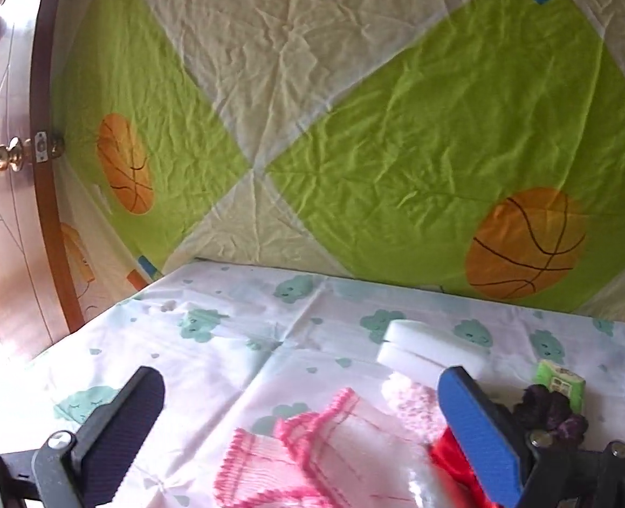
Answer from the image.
> Tell me the distance from the viewpoint to the green tissue pack seen at (561, 382). Roughly is fine. Answer in a sentence.
The range from the camera to the green tissue pack seen at (561, 382) is 19 centimetres.
> Distance of the purple scrunchie seen at (550, 411) from the lens? Roughly is fine. Answer in a sentence.
In this image, the depth of the purple scrunchie seen at (550, 411) is roughly 15 centimetres.
> In terms of distance from the camera, by what margin does the spot at pixel (189, 190) exceed the white sponge block seen at (428, 347)? Roughly is fine. Answer in a sentence.
The front-to-back separation from the white sponge block seen at (428, 347) back to the spot at pixel (189, 190) is 26 centimetres.
> distance from the green tissue pack seen at (561, 382) to the white sponge block seen at (428, 347)? Roughly is fine. Answer in a sentence.
A string stretched from the green tissue pack seen at (561, 382) to the white sponge block seen at (428, 347) would measure 15 centimetres.
> Estimate the real-world distance between the pink-and-white knitted cloth seen at (326, 473) and the purple scrunchie seen at (550, 411). Roughly is fine. Answer in a sentence.
In the real scene, the pink-and-white knitted cloth seen at (326, 473) and the purple scrunchie seen at (550, 411) are separated by 15 centimetres, point to point.
> Hey, which is nearer the camera, the spot at pixel (322, 197) or the pink-and-white knitted cloth seen at (326, 473)? Answer in a sentence.
Between the pink-and-white knitted cloth seen at (326, 473) and the spot at pixel (322, 197), the nearer to the camera turns out to be the pink-and-white knitted cloth seen at (326, 473).
